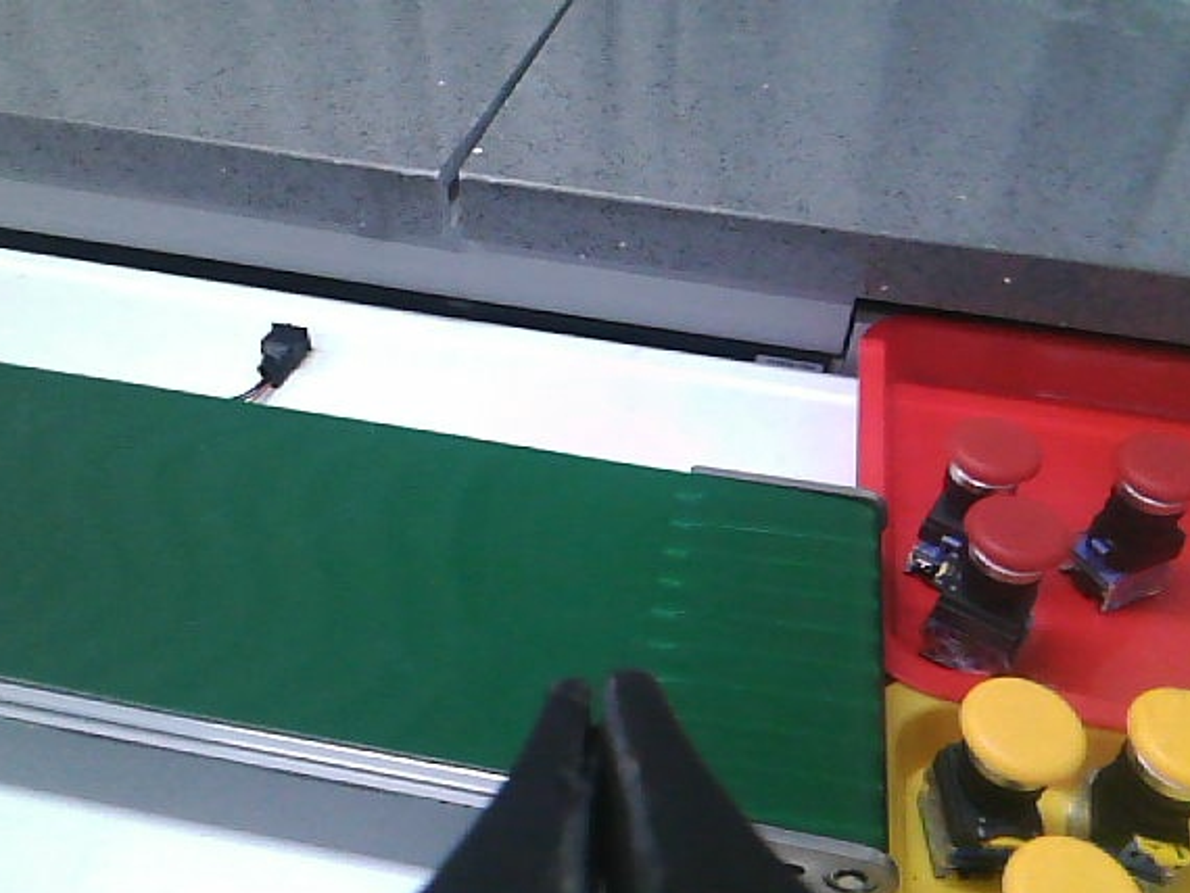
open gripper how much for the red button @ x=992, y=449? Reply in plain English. Just about 1.4 inches.
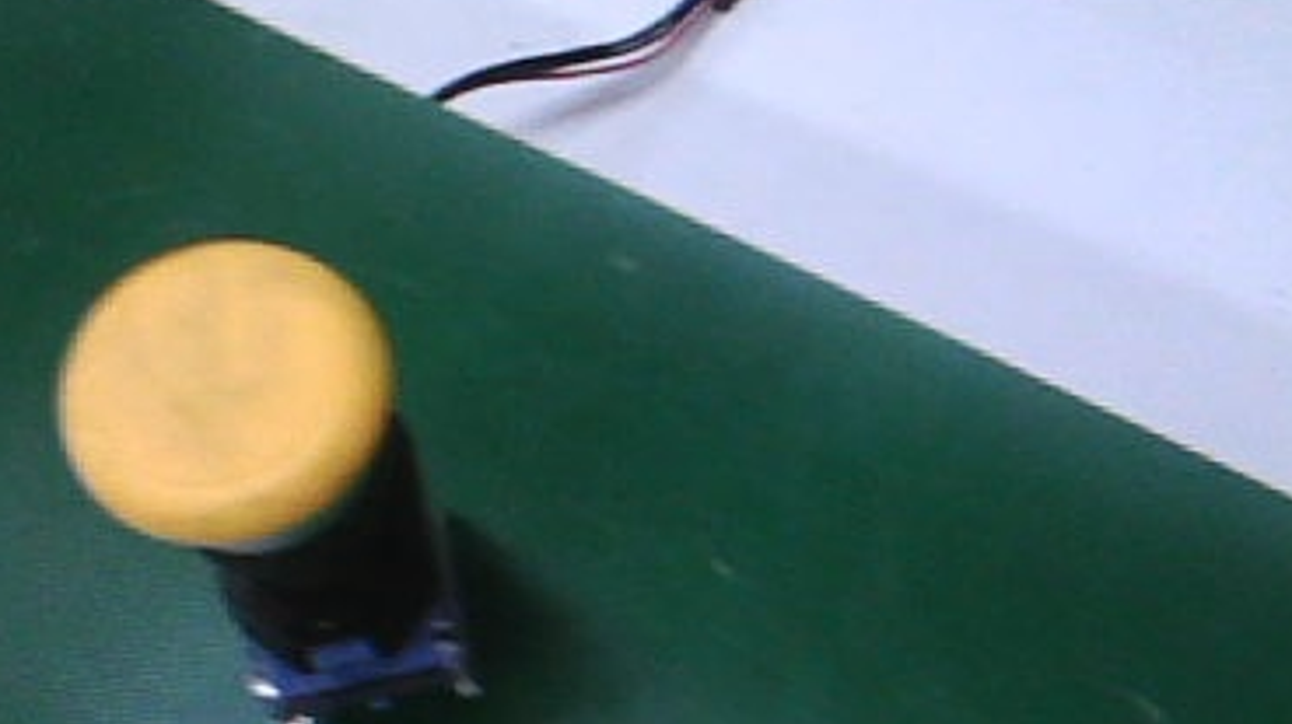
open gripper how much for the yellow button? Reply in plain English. Just about 1.2 inches.
